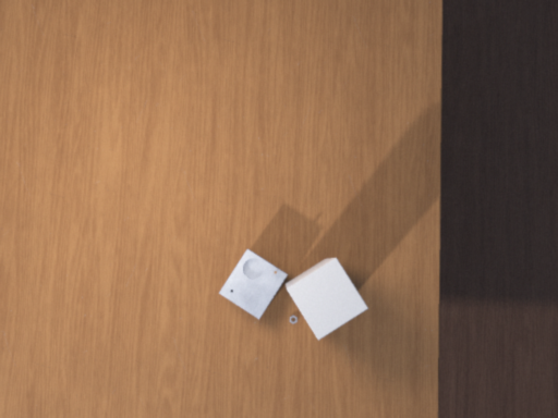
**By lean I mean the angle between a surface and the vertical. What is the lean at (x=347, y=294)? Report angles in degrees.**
90

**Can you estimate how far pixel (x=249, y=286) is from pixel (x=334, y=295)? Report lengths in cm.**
19

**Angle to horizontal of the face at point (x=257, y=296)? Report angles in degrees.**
0

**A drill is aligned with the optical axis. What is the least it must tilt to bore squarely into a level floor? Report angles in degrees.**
6

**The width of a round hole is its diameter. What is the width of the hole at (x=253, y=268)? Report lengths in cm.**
3

